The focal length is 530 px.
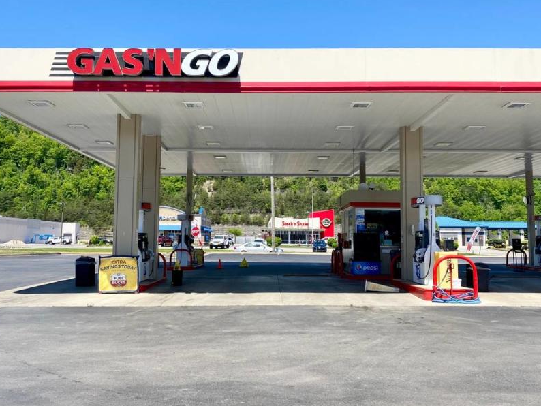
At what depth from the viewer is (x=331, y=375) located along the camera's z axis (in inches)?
279

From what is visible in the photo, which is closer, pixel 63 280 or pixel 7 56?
pixel 7 56

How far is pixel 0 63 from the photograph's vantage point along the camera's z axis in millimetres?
13533

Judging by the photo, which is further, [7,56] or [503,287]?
[503,287]

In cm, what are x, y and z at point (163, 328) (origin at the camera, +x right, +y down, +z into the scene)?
(-210, 246, 1049)

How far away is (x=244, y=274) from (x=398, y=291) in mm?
8947

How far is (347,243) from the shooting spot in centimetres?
2276

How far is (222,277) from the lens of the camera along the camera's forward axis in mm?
22265

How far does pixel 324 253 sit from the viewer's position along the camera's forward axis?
176ft

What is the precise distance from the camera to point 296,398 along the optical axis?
603cm

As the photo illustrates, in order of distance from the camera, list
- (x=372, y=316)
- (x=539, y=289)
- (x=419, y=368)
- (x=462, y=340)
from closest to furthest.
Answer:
(x=419, y=368)
(x=462, y=340)
(x=372, y=316)
(x=539, y=289)

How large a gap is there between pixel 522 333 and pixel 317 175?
23.6 meters

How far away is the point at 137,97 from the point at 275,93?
155 inches

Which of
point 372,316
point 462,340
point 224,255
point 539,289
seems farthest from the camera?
point 224,255

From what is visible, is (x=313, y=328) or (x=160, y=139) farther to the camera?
(x=160, y=139)

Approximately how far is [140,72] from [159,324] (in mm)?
6456

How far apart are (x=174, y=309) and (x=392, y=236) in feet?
37.8

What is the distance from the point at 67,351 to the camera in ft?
27.5

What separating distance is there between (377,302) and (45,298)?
938 centimetres

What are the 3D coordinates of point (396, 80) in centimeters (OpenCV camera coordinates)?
(324, -313, 1362)

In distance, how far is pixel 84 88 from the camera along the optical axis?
1372 cm

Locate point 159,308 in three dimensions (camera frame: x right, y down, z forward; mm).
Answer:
(-2753, 2615, 13218)

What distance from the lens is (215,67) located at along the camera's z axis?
13574 mm
